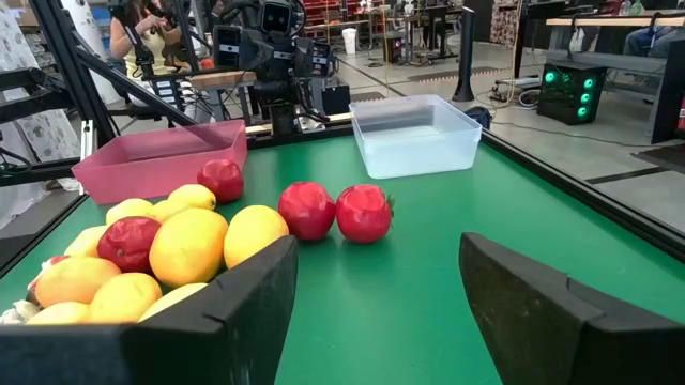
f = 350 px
Q: How far is the fruit @ (x=305, y=202) from the end effector fingertips?
A) 6 inches
B) 12 inches
A: B)
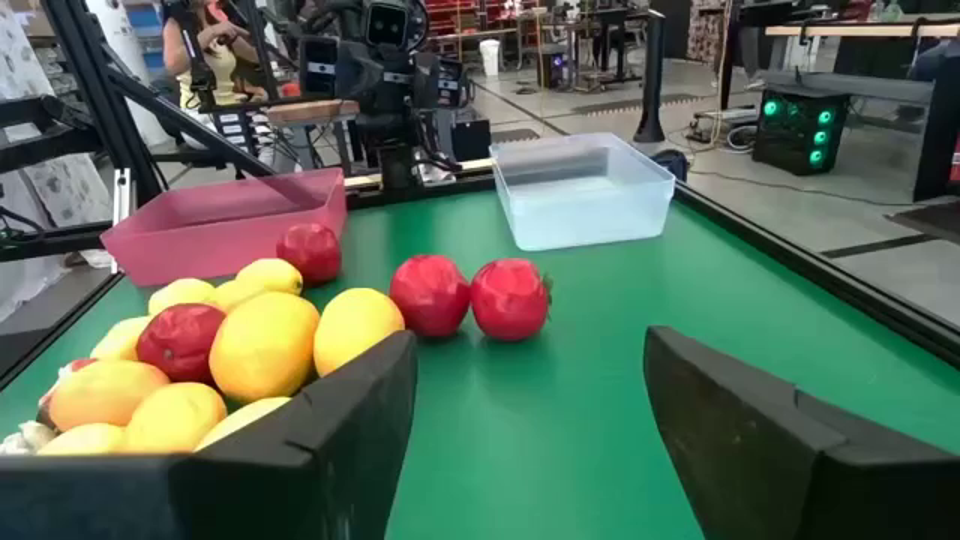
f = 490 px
Q: How far is the fruit @ (x=362, y=320) from the end effector fingertips?
A) 10 inches
B) 21 inches
A: A)
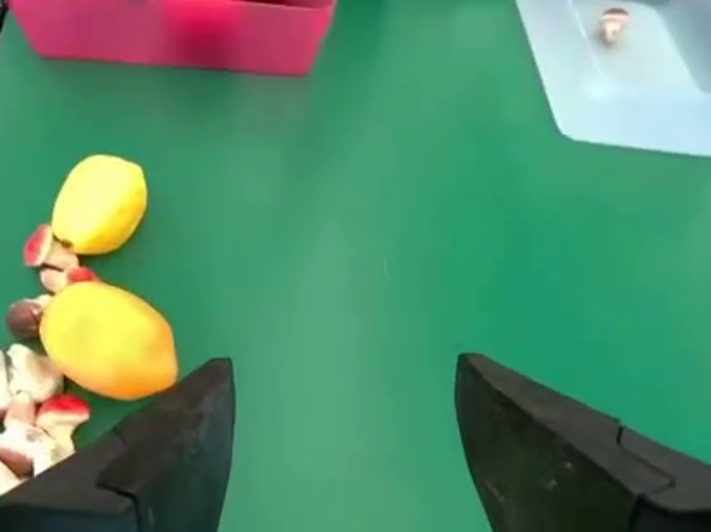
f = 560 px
Q: How far is the pink basket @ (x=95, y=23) from the end effector fingertips?
A) 17 inches
B) 44 inches
C) 27 inches
D) 10 inches
A: A)
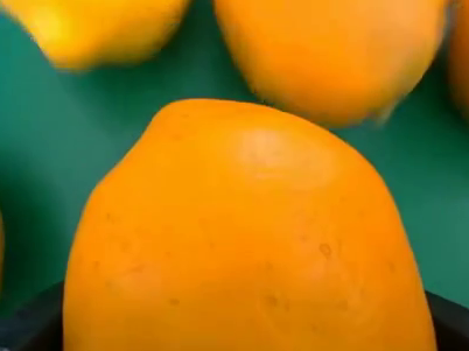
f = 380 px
Q: How far is the fruit @ (x=246, y=310) from the end effector fingertips?
A) 1 inch
B) 2 inches
A: B)
